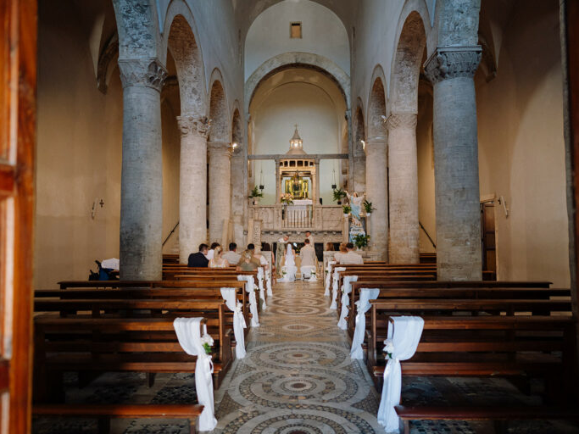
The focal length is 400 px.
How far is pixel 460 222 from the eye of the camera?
6.47m

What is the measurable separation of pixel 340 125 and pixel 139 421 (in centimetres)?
2468

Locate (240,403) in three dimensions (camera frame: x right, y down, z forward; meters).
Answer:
(-0.44, 1.68, 3.60)

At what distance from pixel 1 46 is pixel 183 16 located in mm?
8540

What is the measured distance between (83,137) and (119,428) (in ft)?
32.9

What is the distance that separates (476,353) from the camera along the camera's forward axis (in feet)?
14.1

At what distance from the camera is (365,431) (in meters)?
3.07

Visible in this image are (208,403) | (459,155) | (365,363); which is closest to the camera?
(208,403)

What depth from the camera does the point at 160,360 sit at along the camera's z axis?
3.57 metres

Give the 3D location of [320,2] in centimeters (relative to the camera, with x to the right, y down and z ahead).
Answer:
(158, -1081, 2014)

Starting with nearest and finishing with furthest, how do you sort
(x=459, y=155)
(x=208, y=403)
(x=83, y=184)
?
(x=208, y=403) → (x=459, y=155) → (x=83, y=184)

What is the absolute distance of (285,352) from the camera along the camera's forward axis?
204 inches

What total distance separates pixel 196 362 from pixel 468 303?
2.65 m

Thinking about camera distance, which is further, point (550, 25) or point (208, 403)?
point (550, 25)

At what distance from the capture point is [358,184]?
744 inches

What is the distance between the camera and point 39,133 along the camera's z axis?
30.5 feet

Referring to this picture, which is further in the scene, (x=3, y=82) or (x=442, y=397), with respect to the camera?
(x=442, y=397)

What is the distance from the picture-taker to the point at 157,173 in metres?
7.07

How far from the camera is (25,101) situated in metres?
1.46

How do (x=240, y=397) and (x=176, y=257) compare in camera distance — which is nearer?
(x=240, y=397)

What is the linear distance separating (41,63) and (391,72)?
27.8 ft

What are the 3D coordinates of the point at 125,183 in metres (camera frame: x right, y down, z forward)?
(-2.81, -0.57, 6.86)

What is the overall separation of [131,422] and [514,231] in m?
10.7
